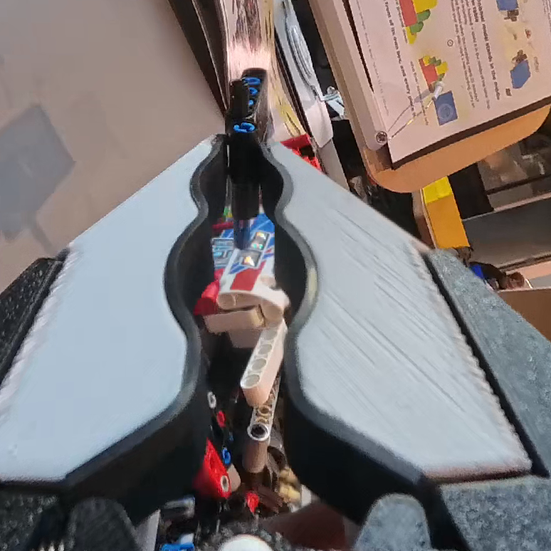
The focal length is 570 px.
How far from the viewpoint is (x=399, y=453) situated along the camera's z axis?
7.0 cm

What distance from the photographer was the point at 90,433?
70 mm

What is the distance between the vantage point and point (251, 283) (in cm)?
21.8

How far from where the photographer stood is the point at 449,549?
65 mm

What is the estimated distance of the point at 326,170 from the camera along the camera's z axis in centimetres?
65.6

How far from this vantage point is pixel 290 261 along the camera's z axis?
0.343 feet

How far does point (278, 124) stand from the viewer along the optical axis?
49.0 centimetres
